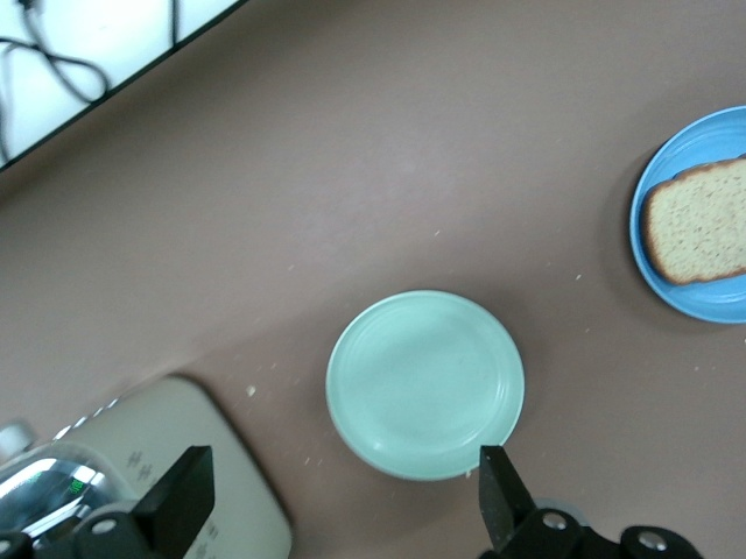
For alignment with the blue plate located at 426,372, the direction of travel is right.
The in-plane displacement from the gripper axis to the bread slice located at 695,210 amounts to 0.304 m to the right and 0.109 m up.
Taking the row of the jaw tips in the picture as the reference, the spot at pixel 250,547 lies below it.
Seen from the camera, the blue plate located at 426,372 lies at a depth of 0.472 m.
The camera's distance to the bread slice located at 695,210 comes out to 0.413 m.
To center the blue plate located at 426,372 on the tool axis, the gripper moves 0.061 m to the right and 0.056 m down.
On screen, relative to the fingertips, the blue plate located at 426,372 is higher.
